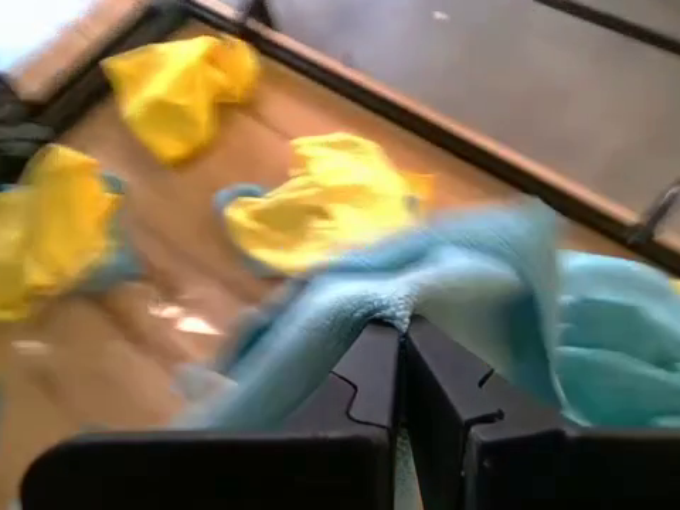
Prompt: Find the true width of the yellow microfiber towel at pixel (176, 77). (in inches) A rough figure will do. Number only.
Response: 8

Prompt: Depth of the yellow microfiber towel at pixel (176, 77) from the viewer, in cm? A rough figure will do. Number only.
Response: 60

